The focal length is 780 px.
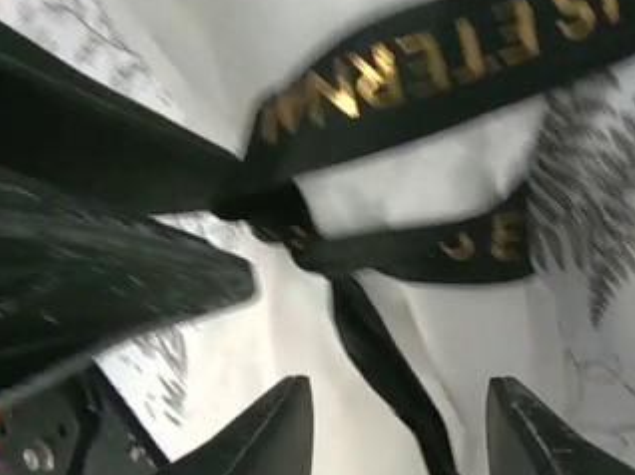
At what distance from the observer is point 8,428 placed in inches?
14.98

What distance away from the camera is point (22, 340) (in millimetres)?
160

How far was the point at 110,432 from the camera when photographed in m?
0.331

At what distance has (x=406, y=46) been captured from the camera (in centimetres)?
14.3

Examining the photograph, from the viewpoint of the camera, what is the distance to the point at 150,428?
312mm

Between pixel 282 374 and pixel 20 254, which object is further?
pixel 282 374

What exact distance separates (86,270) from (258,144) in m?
0.042

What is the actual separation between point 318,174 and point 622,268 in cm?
7.4

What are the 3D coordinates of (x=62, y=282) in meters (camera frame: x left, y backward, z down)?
(0.047, -0.151, 0.009)

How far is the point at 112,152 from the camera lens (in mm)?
174

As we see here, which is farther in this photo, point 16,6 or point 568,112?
point 16,6

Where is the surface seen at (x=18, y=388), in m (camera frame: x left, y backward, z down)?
(0.059, -0.160, 0.030)

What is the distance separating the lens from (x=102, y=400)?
0.334 meters

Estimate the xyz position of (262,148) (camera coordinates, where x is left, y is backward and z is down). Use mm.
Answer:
(11, -163, -18)

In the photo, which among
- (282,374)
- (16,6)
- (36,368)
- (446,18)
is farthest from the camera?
(16,6)

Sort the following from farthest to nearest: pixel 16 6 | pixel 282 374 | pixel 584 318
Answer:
pixel 16 6 > pixel 282 374 > pixel 584 318

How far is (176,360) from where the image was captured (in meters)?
0.297

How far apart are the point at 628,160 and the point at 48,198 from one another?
0.398 feet

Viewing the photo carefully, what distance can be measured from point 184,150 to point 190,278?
32mm

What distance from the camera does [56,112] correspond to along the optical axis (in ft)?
0.542

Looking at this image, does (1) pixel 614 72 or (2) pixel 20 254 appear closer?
(2) pixel 20 254

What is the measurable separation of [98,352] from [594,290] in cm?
11.2
